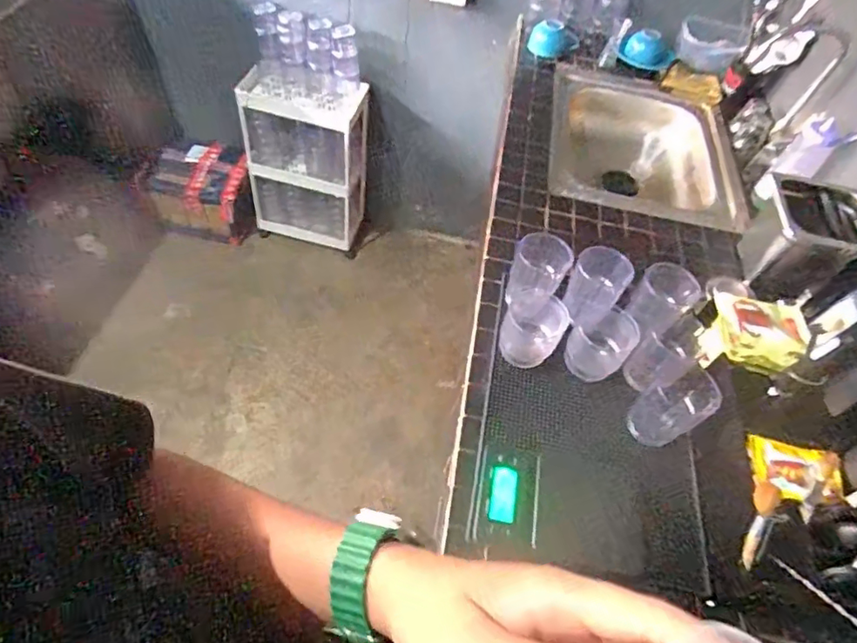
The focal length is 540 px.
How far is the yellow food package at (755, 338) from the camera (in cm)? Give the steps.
Endpoints: (698, 337), (811, 337)
True size ≈ 15.8 cm
Size in the image = 811 − 698 = 113 px
Depth = focal length × true size / size in the image = 540 × 15.8 / 113 = 75.5 cm
